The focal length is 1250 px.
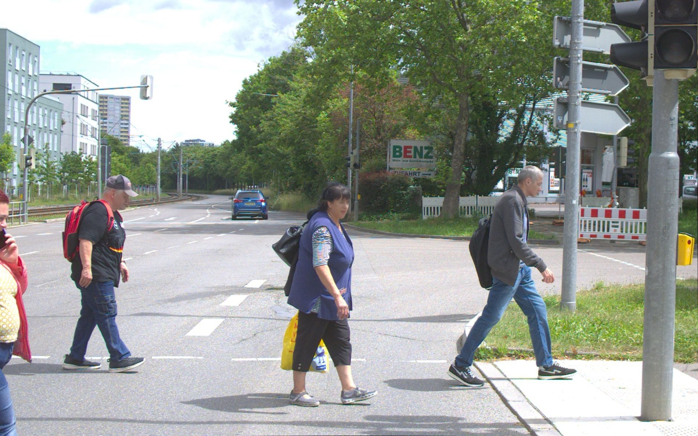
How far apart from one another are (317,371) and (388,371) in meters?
1.75

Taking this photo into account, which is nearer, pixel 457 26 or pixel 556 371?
pixel 556 371

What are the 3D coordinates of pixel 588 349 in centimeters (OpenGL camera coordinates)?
(220, -123, -1135)

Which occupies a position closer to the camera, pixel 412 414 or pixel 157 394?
pixel 412 414

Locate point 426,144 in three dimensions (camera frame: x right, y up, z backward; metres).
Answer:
(3.52, 3.04, -55.19)

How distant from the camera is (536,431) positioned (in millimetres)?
7929

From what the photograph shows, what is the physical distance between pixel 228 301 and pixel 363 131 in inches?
1677

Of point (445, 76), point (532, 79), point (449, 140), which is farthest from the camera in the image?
point (449, 140)

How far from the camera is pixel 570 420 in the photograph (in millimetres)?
8279

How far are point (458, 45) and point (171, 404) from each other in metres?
37.5

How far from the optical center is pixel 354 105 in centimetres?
6101

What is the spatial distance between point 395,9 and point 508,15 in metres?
4.96

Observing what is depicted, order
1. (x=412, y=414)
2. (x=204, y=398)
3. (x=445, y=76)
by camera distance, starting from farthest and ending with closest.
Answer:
(x=445, y=76) → (x=204, y=398) → (x=412, y=414)

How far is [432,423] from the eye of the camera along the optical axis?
8.40 meters

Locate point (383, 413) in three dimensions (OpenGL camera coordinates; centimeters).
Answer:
(26, -139, -870)

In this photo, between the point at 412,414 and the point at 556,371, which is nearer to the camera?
the point at 412,414

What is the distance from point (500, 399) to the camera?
928 cm

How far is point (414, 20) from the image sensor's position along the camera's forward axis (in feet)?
143

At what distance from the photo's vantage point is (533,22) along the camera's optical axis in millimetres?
39017

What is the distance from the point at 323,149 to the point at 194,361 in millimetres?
54386

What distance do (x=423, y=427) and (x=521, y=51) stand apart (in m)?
36.6

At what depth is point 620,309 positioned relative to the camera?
48.9ft

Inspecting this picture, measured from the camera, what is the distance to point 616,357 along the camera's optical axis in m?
11.0
